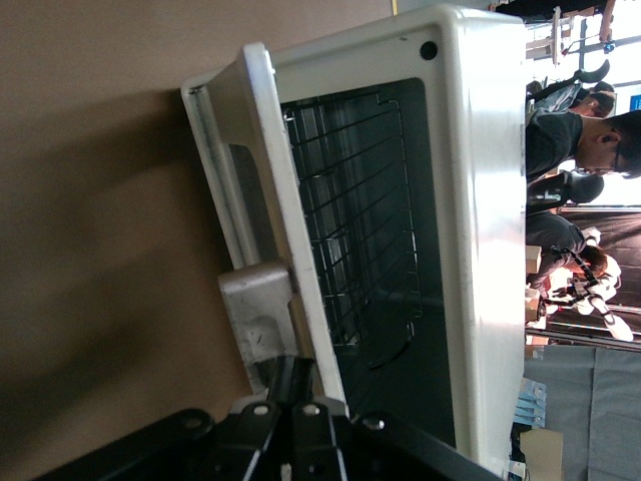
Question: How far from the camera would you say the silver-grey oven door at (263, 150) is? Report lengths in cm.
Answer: 13 centimetres.

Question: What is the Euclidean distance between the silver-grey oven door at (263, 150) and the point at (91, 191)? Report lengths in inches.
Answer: They're about 6 inches apart.

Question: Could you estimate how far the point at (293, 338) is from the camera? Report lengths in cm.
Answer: I'd say 15 centimetres.

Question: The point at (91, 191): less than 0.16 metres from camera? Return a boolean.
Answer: false

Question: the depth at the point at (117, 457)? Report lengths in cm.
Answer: 9 centimetres.

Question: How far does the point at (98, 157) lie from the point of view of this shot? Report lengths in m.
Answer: It's about 0.24 metres away.

